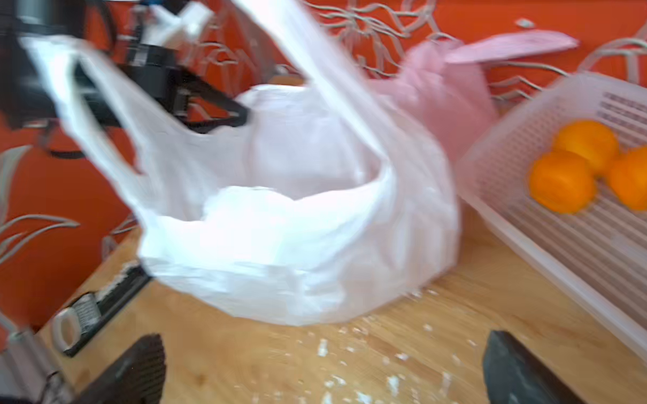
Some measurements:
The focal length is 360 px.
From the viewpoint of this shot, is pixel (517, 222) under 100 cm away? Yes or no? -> yes
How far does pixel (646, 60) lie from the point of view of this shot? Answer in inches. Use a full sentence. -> The estimated depth of pixel (646, 60) from the camera is 19.1 in.
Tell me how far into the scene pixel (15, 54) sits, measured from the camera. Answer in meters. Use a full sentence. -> From the viewpoint of this photo, pixel (15, 54) is 0.281 m away.
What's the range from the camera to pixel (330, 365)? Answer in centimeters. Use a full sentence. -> Along the camera's viewing axis, pixel (330, 365) is 47.8 cm out.
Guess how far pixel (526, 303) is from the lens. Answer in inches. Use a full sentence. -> The range from the camera to pixel (526, 303) is 17.5 in.
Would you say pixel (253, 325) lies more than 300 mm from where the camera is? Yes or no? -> yes
